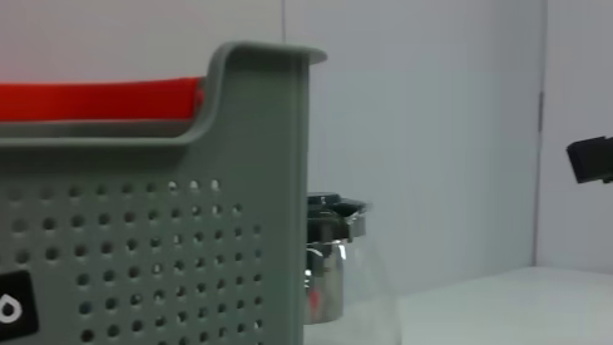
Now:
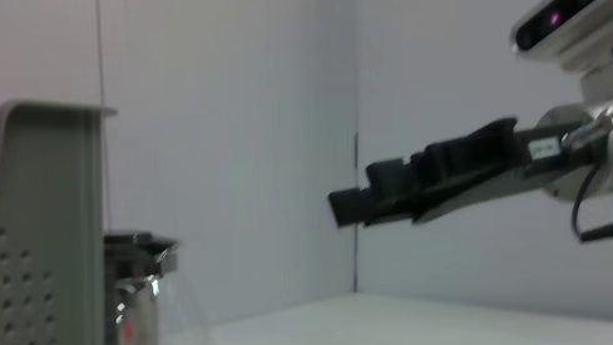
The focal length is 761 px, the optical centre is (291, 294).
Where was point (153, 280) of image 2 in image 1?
[340, 245]
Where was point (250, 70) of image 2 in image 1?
[432, 26]
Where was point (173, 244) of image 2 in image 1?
[363, 206]
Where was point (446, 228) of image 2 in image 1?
out of view
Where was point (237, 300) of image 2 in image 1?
[409, 271]
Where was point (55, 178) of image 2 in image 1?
[268, 128]
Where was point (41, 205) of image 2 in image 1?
[254, 156]
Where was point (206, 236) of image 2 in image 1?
[380, 203]
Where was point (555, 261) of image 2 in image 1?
out of view
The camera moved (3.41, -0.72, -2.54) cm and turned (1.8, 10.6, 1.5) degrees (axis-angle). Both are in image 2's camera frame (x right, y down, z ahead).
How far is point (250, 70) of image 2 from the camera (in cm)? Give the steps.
In image 1: (432, 26)
Lens distortion: small
Corrected for the turn = (432, 26) rotated by (-1.8, -10.6, -1.5) degrees = (282, 55)
Shift in x = 282 - 250 = 32 px
Pixels from centre = 282 - 291 = -9 px
Depth = (focal length * move right - pixels from centre * move ahead) / shift = (761 * 3.41 - (-9) * (-2.54)) / 32 = (2595.01 - 22.86) / 32 = 2572.15 / 32 = 80.4 cm
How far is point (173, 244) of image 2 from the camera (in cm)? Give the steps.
In image 1: (363, 206)
Lens distortion: small
Corrected for the turn = (363, 206) rotated by (-1.8, -10.6, -1.5) degrees = (220, 230)
Shift in x = 220 - 173 = 47 px
Pixels from centre = 220 - 291 = -71 px
Depth = (focal length * move right - pixels from centre * move ahead) / shift = (761 * 3.41 - (-71) * (-2.54)) / 47 = (2595.01 - 180.34) / 47 = 2414.67 / 47 = 51.4 cm
